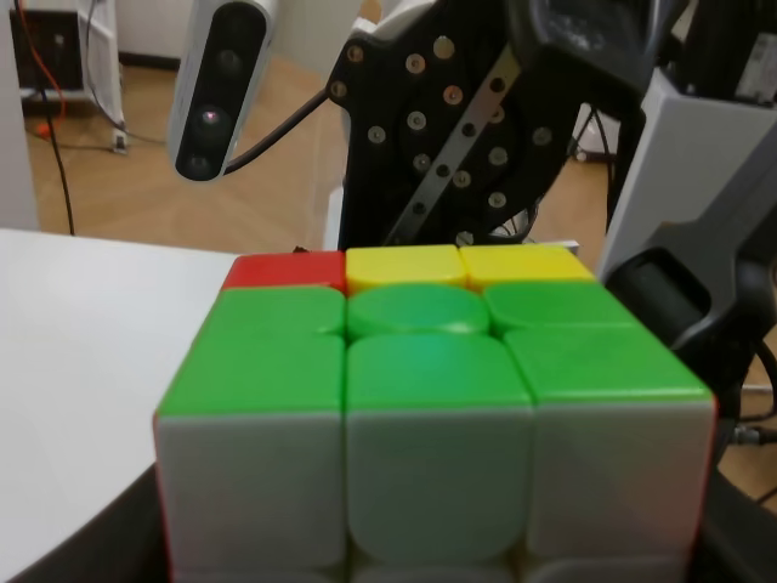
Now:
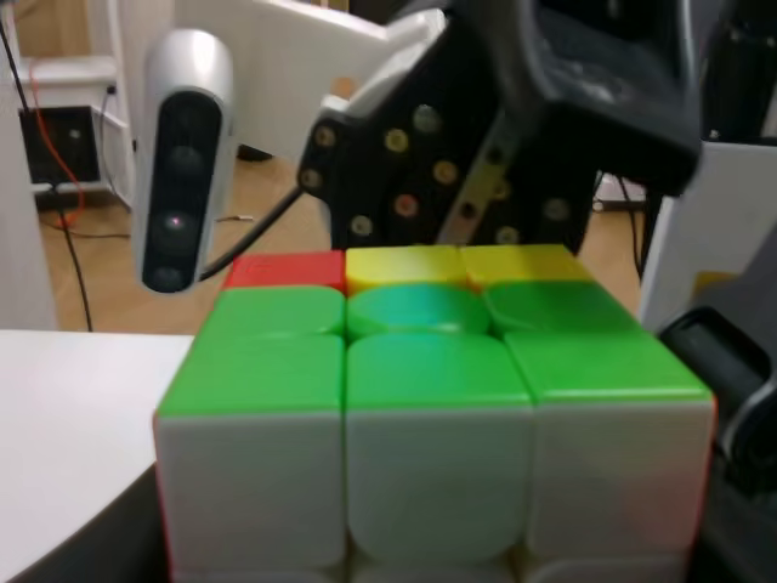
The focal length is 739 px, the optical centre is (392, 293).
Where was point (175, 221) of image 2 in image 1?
[210, 116]
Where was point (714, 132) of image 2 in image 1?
[691, 87]
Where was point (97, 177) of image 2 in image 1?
[80, 87]
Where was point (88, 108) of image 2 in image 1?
[74, 14]
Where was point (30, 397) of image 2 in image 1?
[25, 289]
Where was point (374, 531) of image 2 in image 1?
moved
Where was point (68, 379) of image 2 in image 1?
[61, 275]
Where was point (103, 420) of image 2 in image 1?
[95, 315]
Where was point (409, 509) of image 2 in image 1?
moved
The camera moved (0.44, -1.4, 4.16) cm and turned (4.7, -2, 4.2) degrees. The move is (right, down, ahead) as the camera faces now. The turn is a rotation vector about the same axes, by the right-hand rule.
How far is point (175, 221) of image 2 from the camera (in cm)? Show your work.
Match in image 1: (210, 116)
Lens distortion: small
Without the rotation = (210, 116) rotated by (-4.7, 2, -4.2) degrees = (230, 193)
Disparity in x = 230 - 175 = 55 px
Pixels from centre = 230 - 392 = -162 px
Depth = (focal length * move right - pixels from centre * move ahead) / disparity = (739 * 0.44 - (-162) * 4.16) / 55 = (325.16 - (-673.92)) / 55 = 999.08 / 55 = 18.2 cm
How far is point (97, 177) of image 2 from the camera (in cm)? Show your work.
Match in image 1: (80, 87)
Lens distortion: small
Without the rotation = (80, 87) rotated by (-4.7, 2, -4.2) degrees = (104, 175)
Disparity in x = 104 - 97 = 7 px, too small to triangulate
Depth by eye ≈ 230.5 cm
